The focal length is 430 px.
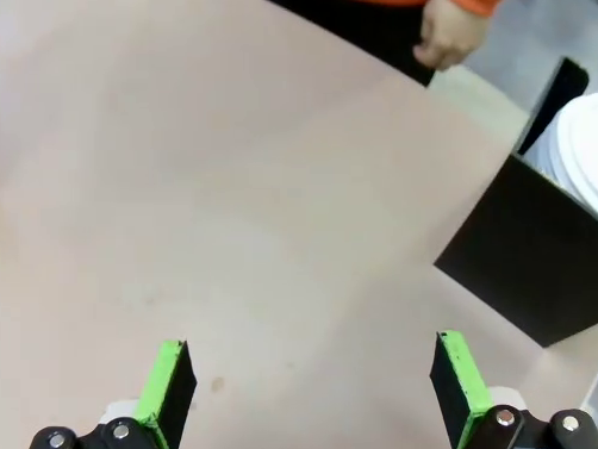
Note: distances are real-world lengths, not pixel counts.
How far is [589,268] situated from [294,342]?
190 millimetres

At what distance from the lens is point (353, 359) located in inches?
11.02

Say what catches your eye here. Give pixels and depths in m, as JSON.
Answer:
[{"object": "black box", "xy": [549, 250], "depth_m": 0.209}]

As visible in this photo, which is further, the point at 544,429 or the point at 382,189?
the point at 382,189

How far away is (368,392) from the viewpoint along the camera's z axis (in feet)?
0.886

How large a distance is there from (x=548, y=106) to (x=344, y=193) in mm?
167

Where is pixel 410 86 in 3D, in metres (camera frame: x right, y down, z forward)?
(0.106, -0.131, 0.390)

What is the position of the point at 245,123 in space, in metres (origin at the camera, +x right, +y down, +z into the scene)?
(-0.046, -0.088, 0.368)

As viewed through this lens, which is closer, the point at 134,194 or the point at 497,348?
the point at 497,348

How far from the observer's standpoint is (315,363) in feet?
0.915

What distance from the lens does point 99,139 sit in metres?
0.364

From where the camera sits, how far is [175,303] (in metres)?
0.297

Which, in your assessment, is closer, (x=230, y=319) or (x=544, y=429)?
(x=544, y=429)

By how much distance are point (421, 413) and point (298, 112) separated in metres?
0.263

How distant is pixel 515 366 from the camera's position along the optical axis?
0.899 feet

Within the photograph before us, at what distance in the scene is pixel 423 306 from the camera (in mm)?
296

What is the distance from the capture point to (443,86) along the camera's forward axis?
160.3 cm

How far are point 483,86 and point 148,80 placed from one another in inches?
61.84
